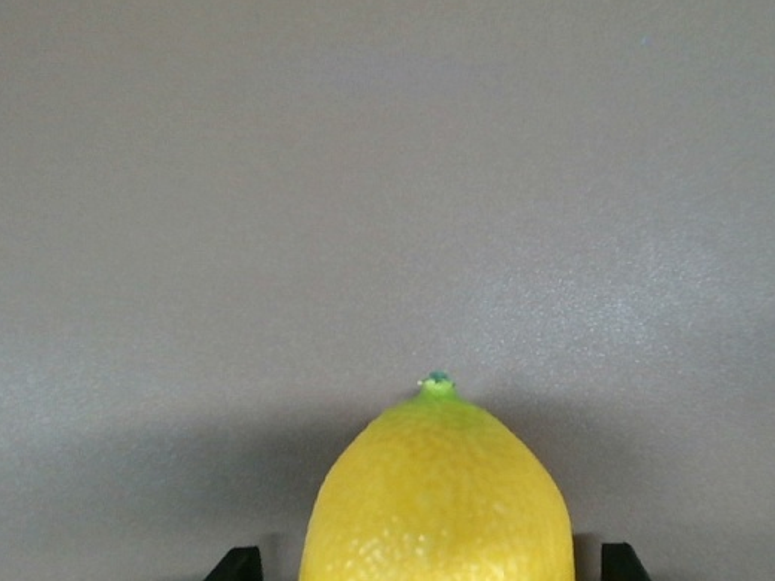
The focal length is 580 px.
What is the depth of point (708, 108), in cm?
16.5
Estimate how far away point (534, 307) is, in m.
0.163
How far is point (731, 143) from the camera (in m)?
0.164
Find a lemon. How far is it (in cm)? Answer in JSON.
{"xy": [435, 574], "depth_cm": 10.3}
